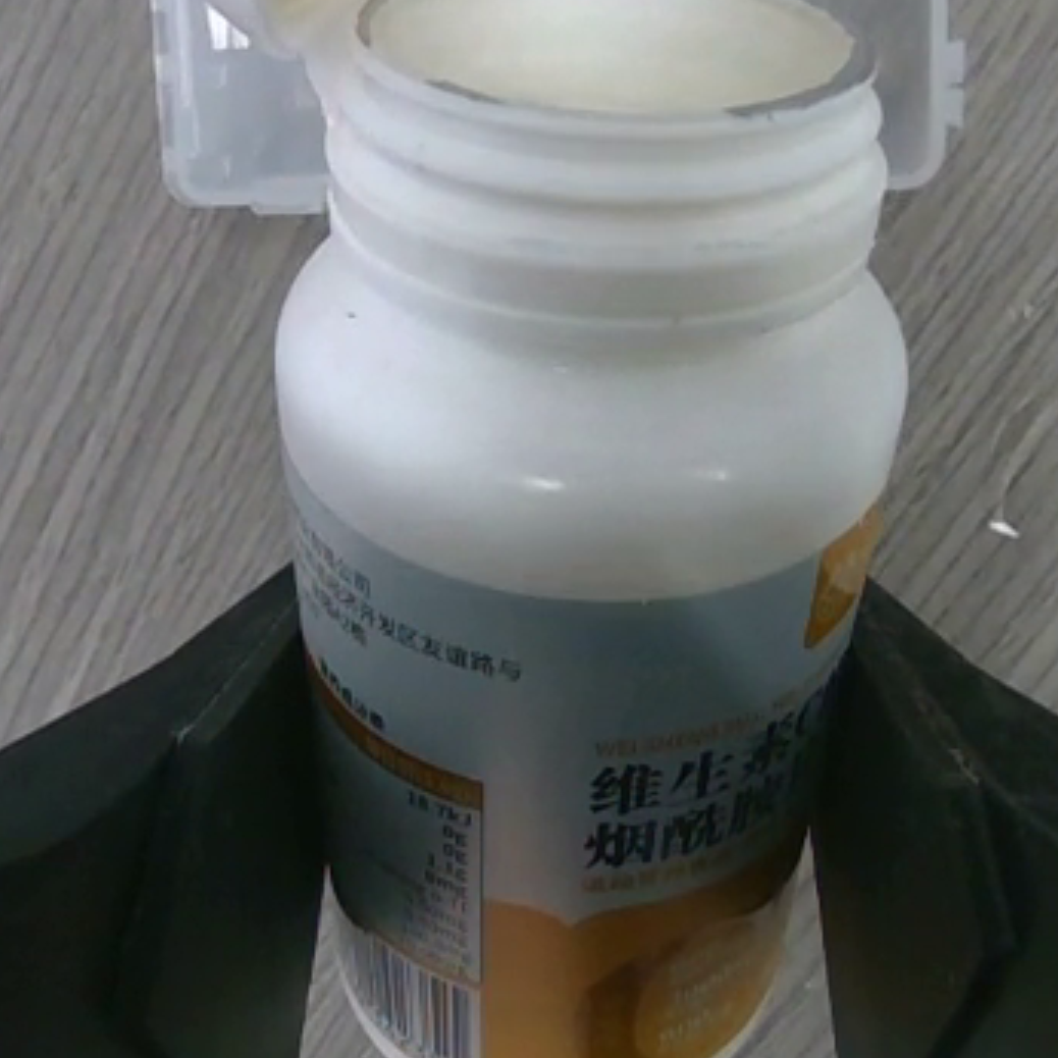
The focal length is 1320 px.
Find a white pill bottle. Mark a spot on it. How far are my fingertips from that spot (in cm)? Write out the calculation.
Where the fingertips would meet: at (560, 588), depth ≈ 14.9 cm
White pill bottle: at (585, 344), depth ≈ 8.4 cm
Forward = object depth − fingertip depth = 8.4 − 14.9 = -6.5 cm
Right of the fingertips ≈ 0.3 cm
Down from the fingertips ≈ -2.4 cm
Straight-line distance = √(forward² + right² + down²) = √((-6.5)² + 0.3² + (-2.4)²) = 6.9 cm
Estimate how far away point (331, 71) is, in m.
0.09
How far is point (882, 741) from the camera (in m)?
0.10
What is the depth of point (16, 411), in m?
0.19
